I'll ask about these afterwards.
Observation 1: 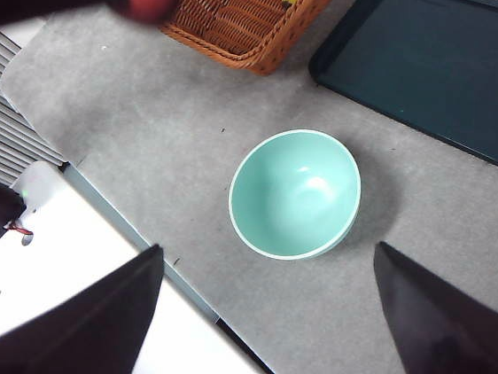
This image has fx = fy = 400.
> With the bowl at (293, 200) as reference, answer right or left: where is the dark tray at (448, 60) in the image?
Right.
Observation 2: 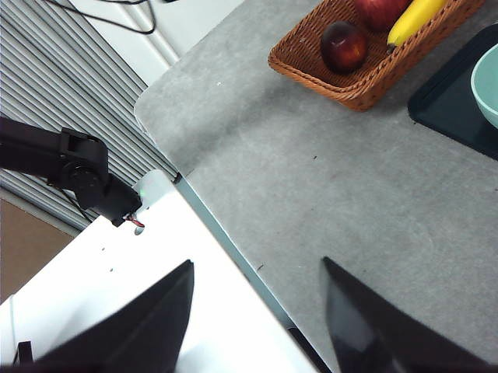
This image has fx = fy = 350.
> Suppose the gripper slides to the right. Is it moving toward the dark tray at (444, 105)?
Yep.
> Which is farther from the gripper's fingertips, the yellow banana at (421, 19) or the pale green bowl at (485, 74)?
The yellow banana.
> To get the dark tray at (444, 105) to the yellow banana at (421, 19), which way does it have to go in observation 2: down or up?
Up.
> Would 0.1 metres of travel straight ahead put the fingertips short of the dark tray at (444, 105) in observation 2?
Yep.
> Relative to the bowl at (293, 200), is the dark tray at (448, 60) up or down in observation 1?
Up.
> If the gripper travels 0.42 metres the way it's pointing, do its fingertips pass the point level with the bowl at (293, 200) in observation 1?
Yep.
